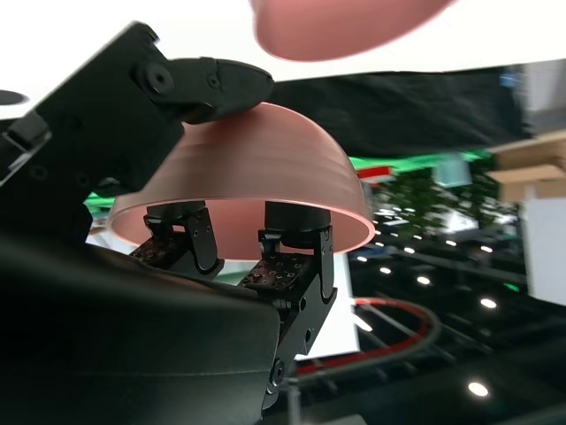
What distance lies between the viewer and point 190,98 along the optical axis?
9.1cm

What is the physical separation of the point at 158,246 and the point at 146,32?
69 millimetres

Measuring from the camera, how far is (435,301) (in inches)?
190.10

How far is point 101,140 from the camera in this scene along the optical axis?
2.87 inches

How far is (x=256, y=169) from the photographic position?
11.8 centimetres

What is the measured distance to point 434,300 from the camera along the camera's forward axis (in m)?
4.85

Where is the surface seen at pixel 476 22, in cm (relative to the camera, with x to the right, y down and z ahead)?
(22.6, -22.8, 40.9)

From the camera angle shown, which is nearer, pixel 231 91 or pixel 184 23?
pixel 231 91

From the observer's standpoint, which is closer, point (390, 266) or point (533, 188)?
point (533, 188)

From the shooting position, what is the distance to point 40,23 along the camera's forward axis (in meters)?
0.26

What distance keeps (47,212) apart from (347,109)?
0.80 metres

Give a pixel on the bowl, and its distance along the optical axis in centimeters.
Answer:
(248, 181), 11.7 centimeters

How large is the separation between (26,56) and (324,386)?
4322 mm

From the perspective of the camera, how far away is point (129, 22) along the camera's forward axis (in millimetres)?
281

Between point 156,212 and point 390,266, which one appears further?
point 390,266

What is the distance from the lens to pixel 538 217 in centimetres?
212.2

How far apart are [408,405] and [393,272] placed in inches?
86.09

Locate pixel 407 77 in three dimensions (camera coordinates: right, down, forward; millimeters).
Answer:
(272, -308, 776)
